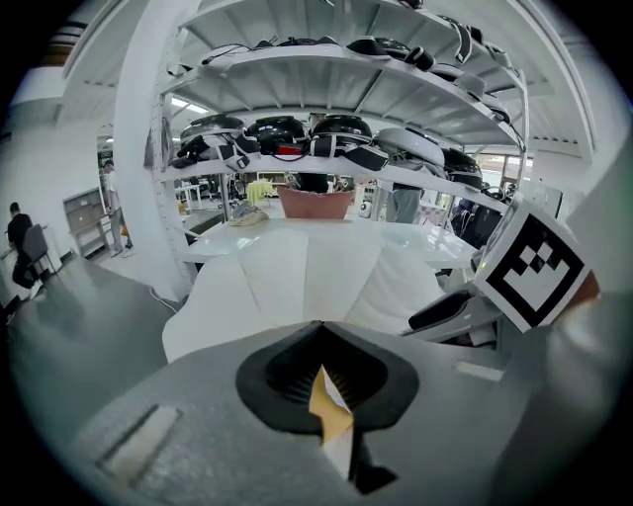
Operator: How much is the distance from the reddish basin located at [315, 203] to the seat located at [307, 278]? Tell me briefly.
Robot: Looks like 30.9 inches.
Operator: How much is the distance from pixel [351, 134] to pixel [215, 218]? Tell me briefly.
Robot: Looks like 44.9 inches.
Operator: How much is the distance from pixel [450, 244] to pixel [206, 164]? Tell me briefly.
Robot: Looks like 55.5 inches.
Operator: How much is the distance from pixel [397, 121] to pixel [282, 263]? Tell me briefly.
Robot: Looks like 46.2 inches.
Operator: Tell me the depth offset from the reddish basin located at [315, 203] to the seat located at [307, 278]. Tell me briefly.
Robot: Around -25.1 inches, I think.
